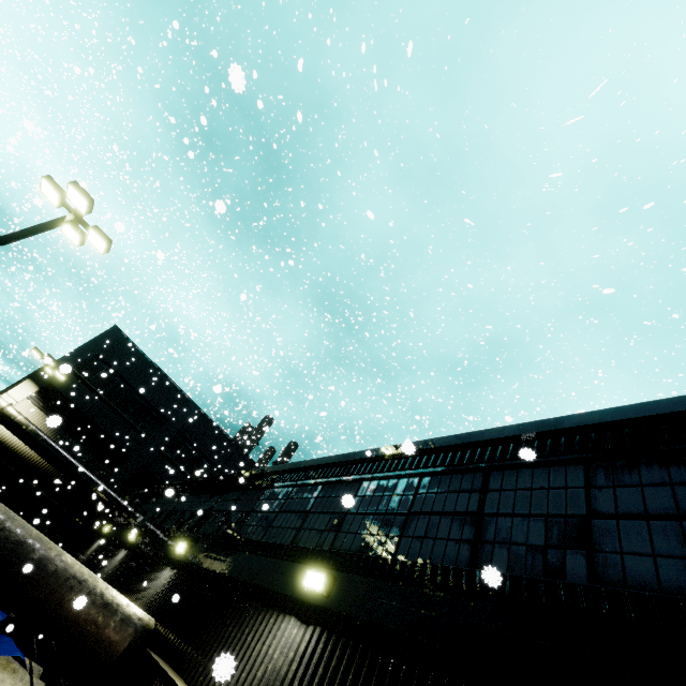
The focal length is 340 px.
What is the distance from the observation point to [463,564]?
161 inches

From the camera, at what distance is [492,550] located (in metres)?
3.98

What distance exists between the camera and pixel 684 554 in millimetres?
2887

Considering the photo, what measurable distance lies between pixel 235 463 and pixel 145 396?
8.87 metres

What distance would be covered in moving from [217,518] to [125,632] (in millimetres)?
3348

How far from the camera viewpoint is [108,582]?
1141 cm

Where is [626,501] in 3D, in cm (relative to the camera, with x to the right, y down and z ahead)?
(288, 160, 348)

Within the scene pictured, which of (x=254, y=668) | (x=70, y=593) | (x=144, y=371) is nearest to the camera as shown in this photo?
(x=254, y=668)

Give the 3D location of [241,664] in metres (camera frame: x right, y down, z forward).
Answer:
(-1.45, 4.60, 4.91)

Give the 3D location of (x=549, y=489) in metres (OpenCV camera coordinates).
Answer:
(2.47, 1.75, 4.11)

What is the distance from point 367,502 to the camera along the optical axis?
6145mm

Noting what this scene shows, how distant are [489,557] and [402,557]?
49.6 inches

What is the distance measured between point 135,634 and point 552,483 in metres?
8.39

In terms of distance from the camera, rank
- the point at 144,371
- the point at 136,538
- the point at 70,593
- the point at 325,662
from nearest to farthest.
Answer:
the point at 325,662 → the point at 70,593 → the point at 136,538 → the point at 144,371

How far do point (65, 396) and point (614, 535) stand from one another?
2874 cm

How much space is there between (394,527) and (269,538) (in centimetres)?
343

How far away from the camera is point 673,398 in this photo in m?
3.66

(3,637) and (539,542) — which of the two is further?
(3,637)

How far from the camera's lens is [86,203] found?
9.75m

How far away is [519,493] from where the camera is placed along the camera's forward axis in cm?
432

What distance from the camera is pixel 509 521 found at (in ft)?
13.5

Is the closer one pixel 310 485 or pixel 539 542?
pixel 539 542
